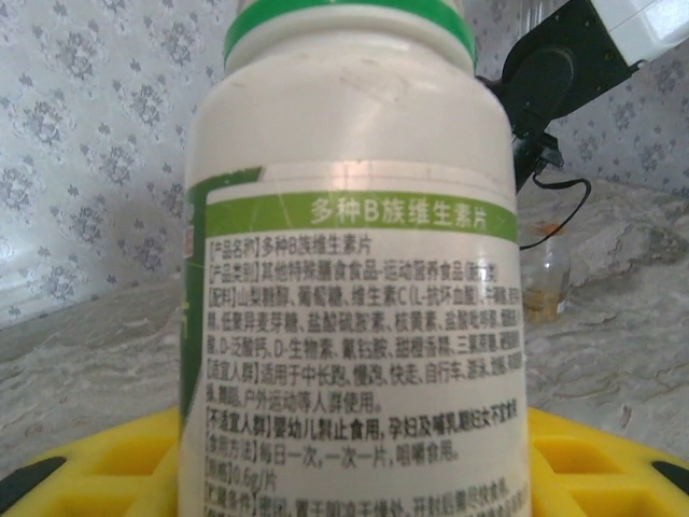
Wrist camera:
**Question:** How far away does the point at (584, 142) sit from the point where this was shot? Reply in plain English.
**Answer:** 81.3 cm or so.

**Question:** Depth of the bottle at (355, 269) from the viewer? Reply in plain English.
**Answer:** The bottle at (355, 269) sits about 4.3 cm away.

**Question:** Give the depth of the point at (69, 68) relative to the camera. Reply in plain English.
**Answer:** Maybe 48.8 cm.

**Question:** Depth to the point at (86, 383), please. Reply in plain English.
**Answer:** 41.7 cm.

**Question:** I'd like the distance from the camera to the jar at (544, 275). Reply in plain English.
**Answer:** Depth: 39.0 cm.

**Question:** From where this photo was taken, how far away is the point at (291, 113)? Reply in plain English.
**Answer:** It's roughly 4.6 cm from the lens.

